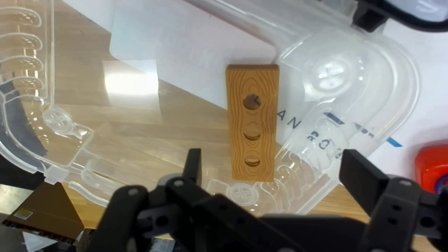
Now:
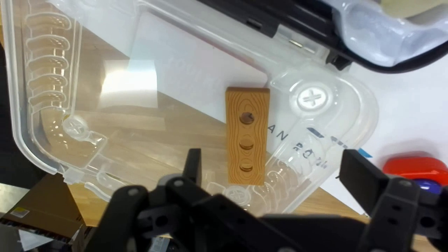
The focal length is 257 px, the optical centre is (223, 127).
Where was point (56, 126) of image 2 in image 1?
[35, 118]
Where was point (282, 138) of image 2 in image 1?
[294, 126]
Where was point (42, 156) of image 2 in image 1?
[19, 151]
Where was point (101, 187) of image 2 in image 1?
[87, 186]
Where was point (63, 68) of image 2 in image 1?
[35, 49]
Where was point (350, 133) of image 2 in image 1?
[378, 117]
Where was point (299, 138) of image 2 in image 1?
[315, 125]
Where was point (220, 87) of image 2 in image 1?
[219, 65]
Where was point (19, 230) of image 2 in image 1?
[23, 232]
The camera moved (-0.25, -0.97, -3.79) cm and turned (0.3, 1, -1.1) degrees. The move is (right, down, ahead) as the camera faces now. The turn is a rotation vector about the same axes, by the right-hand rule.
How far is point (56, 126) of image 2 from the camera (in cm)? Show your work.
Match in image 1: (35, 118)
Lens distortion: small
Without the rotation = (35, 118) rotated by (-0.3, -1, 1.1) degrees = (28, 116)
Shift in x = 28 - 56 = -28 px
Pixels from centre = 28 - 223 = -195 px
Depth = (focal length · move right - pixels from centre · move ahead) / shift = (257 · (-0.25) - (-195) · (-3.79)) / (-28) = (-64.25 - 739.05) / (-28) = -803.3 / (-28) = 28.7 cm
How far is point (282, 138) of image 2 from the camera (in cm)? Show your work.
Match in image 1: (294, 126)
Lens distortion: small
Without the rotation = (294, 126) rotated by (-0.3, -1, 1.1) degrees = (289, 129)
Shift in y = 129 - 138 = -9 px, too small to triangulate
Depth ≈ 26.1 cm
